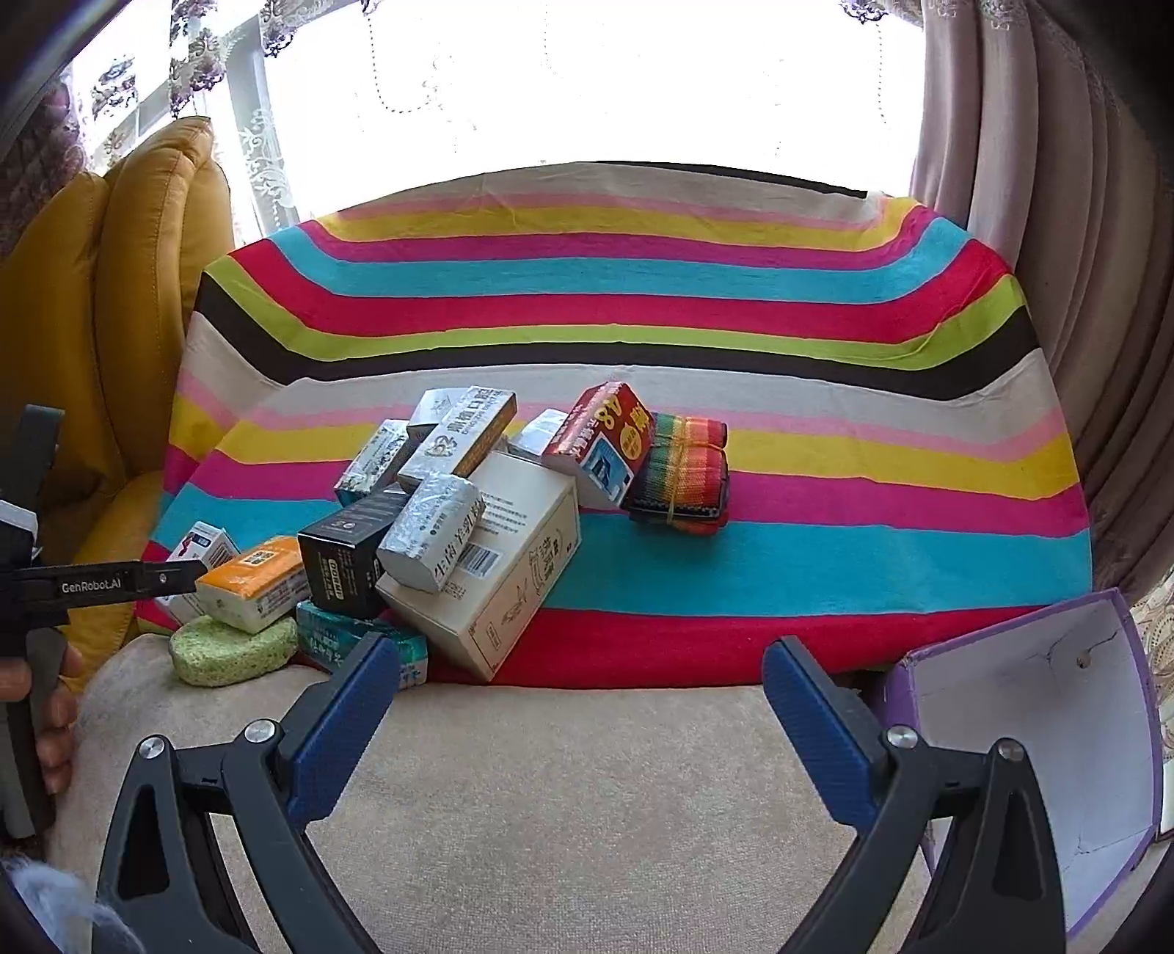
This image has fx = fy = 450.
Estimate the red box at 601,445's real width, not how big it looks in the image.
4.6 centimeters
In three-dimensional space, how far apart are the teal packet at 328,637 and the beige box at 523,541?
10.2 centimeters
How far is the red box at 601,445 from where the picture was taken?
21.9 centimeters
